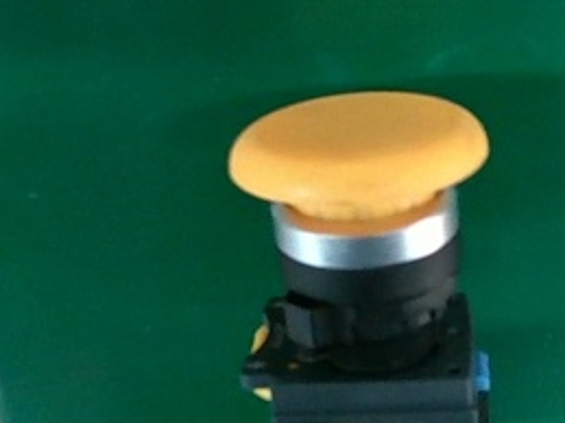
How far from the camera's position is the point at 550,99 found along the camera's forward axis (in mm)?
153

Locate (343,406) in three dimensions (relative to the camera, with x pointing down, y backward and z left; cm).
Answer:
(2.9, -12.9, -1.0)

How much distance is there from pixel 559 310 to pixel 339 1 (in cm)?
7.8

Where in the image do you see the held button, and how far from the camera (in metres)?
(367,267), 0.121 metres

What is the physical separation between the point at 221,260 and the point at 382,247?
0.218 ft

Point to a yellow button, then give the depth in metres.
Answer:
(361,160), 0.120 metres

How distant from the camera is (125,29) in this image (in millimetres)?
162

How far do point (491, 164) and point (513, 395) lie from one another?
55 mm

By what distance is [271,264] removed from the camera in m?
0.179

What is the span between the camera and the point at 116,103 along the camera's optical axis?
0.169 meters

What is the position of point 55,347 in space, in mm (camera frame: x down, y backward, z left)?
(29, -198, 48)

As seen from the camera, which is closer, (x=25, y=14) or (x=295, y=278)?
(x=295, y=278)

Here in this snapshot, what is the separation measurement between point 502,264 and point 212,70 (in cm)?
6.9

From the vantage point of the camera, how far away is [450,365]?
4.97 inches

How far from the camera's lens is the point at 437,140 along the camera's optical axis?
122 mm

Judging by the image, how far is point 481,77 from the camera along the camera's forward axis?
0.503 ft

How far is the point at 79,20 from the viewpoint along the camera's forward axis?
0.163 meters

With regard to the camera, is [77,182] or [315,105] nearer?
[315,105]

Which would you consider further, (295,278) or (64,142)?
(64,142)
